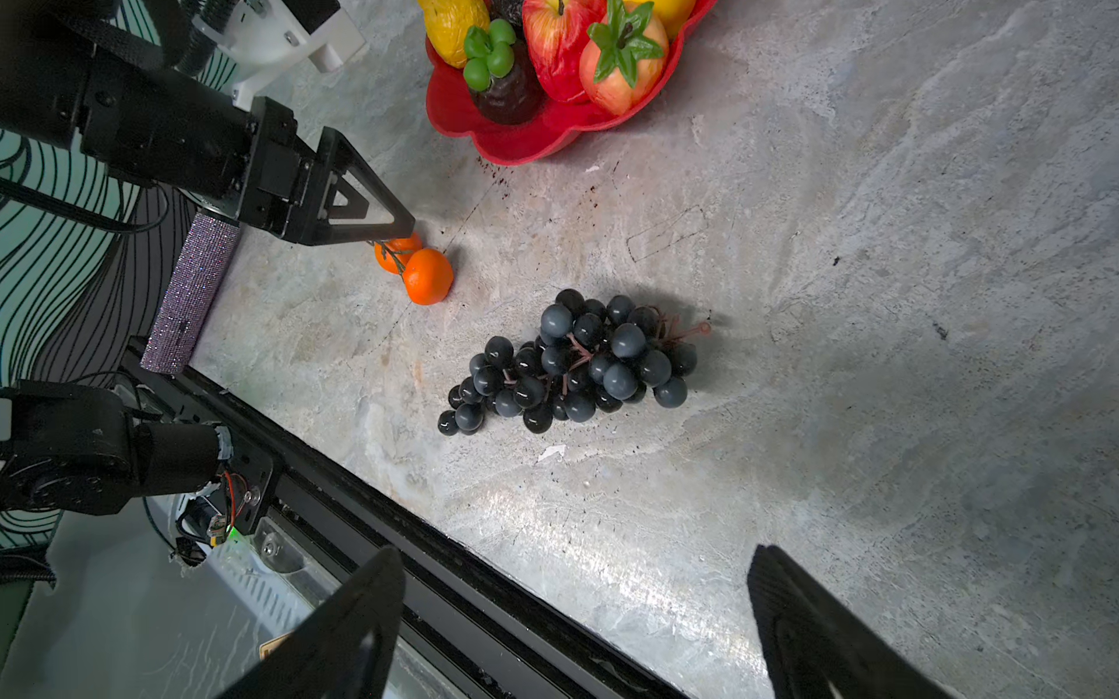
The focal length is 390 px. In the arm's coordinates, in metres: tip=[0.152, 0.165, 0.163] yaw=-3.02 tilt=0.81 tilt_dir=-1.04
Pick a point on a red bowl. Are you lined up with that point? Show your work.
Red bowl: pixel (518, 144)
Going straight down, the gripper lands at: (674, 499)
Gap right in the image ≈ -0.097 m
Gap up in the image ≈ 0.245 m
Image right, in the arm's axes = (cos(yaw), sin(yaw)) = (cos(-3.02), sin(-3.02)) = (-0.993, -0.121)
Image up, in the arm's axes = (-sin(yaw), cos(yaw)) = (0.121, -0.993)
Move = gap right * image right + gap up * image up = -0.097 * (-0.993, -0.121) + 0.245 * (0.121, -0.993) = (0.126, -0.232) m
Target = tip + move = (0.152, 0.165) + (0.126, -0.232) = (0.278, -0.067) m
Distance to move = sqrt(0.126^2 + (-0.232)^2) = 0.264 m
Lined up (within 0.02 m)? 0.264 >= 0.02, so no
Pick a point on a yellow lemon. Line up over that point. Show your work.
Yellow lemon: pixel (456, 23)
Going straight down, the gripper lands at: (674, 499)
Gap right in the image ≈ -0.132 m
Gap up in the image ≈ 0.328 m
Image right, in the arm's axes = (cos(yaw), sin(yaw)) = (cos(-3.02), sin(-3.02)) = (-0.993, -0.121)
Image up, in the arm's axes = (-sin(yaw), cos(yaw)) = (0.121, -0.993)
Move = gap right * image right + gap up * image up = -0.132 * (-0.993, -0.121) + 0.328 * (0.121, -0.993) = (0.171, -0.310) m
Target = tip + move = (0.152, 0.165) + (0.171, -0.310) = (0.323, -0.145) m
Distance to move = sqrt(0.171^2 + (-0.310)^2) = 0.354 m
Already lined up (within 0.02 m)? 0.354 >= 0.02, so no
